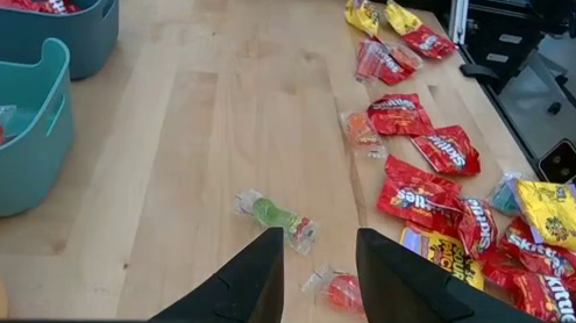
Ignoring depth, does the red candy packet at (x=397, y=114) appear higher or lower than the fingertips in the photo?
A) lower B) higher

B

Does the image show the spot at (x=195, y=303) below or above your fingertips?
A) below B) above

A

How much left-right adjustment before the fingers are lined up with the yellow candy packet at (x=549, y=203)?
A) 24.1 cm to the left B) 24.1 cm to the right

B

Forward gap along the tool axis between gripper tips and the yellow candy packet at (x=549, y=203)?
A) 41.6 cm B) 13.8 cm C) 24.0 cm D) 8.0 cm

C

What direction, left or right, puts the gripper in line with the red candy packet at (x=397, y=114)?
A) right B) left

A

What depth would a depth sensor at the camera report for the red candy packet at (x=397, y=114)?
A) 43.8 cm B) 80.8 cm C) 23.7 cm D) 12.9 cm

A

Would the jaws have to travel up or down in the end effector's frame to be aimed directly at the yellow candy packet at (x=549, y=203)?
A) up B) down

B

